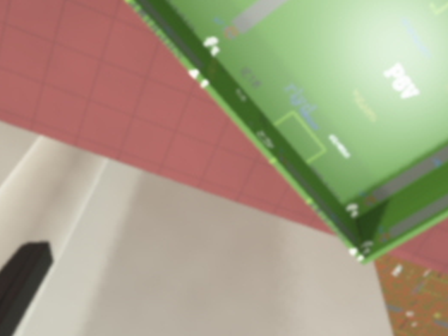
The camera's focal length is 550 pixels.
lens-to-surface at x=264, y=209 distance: 346 mm.
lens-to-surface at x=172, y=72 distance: 303 mm.
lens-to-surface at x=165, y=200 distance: 911 mm.
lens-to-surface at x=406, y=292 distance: 1459 mm.
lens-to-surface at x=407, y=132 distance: 308 mm.
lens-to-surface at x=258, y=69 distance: 295 mm.
